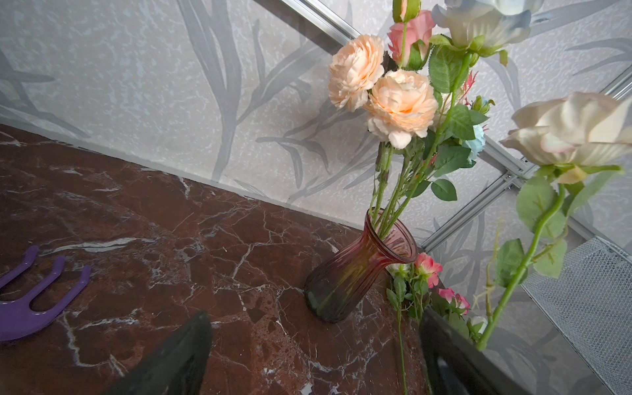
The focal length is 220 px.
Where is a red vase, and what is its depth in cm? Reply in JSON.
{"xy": [339, 283], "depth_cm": 39.5}
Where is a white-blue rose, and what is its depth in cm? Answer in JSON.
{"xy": [499, 19], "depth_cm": 19.5}
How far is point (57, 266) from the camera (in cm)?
28.7
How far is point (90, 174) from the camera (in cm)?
39.2
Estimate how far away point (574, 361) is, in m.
0.52
